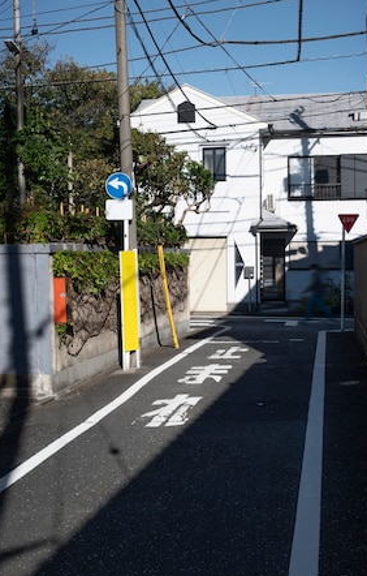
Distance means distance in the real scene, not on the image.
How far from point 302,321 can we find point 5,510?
18013mm

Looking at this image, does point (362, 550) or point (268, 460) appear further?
point (268, 460)

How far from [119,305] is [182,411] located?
416 cm

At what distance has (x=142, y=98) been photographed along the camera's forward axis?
38.0 meters

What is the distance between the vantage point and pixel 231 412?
26.3 feet

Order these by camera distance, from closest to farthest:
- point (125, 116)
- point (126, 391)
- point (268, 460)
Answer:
point (268, 460) → point (126, 391) → point (125, 116)

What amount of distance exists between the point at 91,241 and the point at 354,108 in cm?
2106

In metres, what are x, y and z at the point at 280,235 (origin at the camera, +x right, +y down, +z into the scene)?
(4.10, -2.23, 27.67)

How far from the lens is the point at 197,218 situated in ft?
92.5

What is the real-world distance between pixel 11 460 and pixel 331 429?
3.34 m

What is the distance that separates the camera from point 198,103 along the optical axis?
2774 centimetres

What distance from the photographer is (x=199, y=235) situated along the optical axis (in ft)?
92.1

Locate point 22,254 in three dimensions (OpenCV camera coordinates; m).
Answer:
(-2.21, -0.46, 9.06)

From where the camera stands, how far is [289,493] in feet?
17.2

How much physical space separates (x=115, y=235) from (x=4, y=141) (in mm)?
2490

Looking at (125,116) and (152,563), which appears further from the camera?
(125,116)

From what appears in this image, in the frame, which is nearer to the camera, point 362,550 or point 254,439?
point 362,550

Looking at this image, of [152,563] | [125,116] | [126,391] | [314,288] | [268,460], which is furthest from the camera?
[314,288]

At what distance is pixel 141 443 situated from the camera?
682cm

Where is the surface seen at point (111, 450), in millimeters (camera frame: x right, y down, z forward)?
(-727, 1632, 6646)

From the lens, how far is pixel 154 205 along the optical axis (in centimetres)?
2109

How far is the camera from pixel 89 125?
33250mm

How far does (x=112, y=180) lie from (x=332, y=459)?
6437mm
